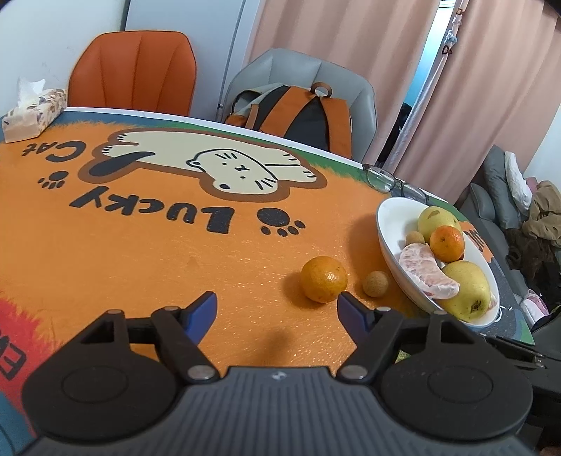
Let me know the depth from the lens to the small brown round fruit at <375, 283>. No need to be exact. 227 mm
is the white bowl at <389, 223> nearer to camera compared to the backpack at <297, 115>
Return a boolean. True
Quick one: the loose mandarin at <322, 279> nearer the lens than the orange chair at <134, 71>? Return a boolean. True
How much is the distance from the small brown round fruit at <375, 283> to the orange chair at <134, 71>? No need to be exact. 1003 mm
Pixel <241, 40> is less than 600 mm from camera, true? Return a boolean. False
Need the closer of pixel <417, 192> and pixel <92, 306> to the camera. Pixel <92, 306>
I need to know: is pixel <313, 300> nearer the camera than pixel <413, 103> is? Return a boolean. True
